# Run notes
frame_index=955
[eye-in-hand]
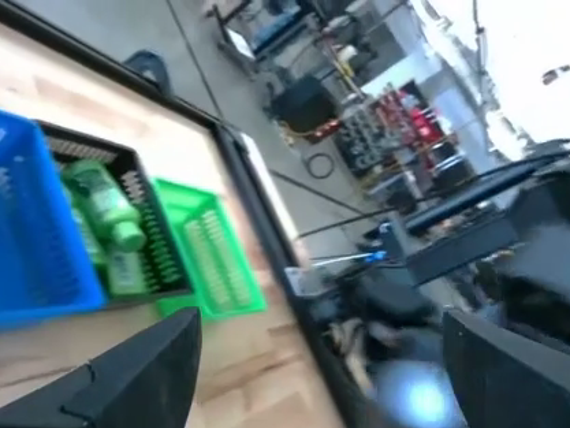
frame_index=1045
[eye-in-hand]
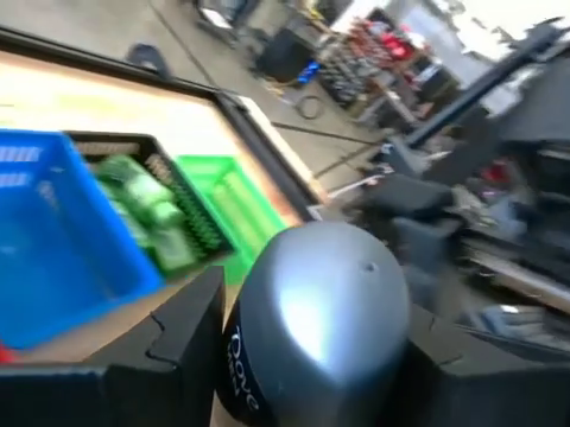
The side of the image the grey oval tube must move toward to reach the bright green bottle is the left.
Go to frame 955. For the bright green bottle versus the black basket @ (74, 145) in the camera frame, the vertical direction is down.
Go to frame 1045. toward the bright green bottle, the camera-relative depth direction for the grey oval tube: farther
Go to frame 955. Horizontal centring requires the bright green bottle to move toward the right.
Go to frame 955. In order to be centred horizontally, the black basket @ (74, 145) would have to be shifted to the right.
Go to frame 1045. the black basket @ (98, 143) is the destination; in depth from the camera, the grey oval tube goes farther
